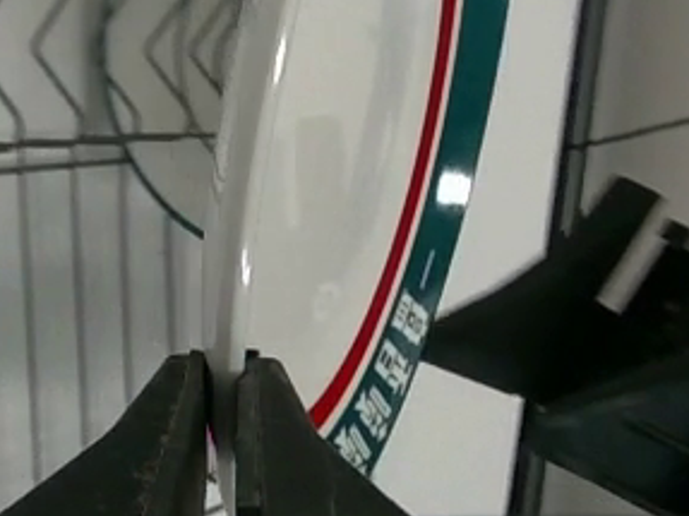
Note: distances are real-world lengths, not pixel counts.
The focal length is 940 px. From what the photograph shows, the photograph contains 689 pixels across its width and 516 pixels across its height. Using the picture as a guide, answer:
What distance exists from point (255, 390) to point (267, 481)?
31 millimetres

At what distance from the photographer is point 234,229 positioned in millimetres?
132

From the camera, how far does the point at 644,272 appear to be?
1.208 feet

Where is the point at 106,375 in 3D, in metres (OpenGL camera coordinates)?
(-0.131, -0.065, -0.509)

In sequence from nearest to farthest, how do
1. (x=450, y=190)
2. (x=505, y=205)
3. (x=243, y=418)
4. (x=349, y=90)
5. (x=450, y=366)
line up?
(x=243, y=418), (x=349, y=90), (x=450, y=190), (x=450, y=366), (x=505, y=205)

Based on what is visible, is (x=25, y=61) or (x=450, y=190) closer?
(x=450, y=190)

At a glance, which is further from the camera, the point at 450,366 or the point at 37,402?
the point at 37,402

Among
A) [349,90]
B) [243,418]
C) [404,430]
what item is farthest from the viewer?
[404,430]

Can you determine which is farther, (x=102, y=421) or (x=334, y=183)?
(x=102, y=421)

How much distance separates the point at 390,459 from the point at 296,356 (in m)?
0.549

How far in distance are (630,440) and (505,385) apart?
51 mm

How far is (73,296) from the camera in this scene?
0.485 metres

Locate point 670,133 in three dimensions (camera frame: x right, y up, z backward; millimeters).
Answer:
(360, 139, -1072)

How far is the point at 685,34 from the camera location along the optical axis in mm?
1070

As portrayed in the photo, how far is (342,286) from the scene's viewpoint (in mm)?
238

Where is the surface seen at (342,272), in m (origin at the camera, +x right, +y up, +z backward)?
(-0.001, -0.004, -0.236)

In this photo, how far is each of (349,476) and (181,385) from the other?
1.49 inches

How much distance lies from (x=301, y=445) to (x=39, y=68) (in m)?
0.396

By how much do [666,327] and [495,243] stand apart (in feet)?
1.624

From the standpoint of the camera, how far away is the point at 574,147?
44.55 inches

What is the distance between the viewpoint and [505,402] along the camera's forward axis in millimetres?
894

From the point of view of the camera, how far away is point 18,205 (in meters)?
0.451

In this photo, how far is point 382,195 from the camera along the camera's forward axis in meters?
0.245
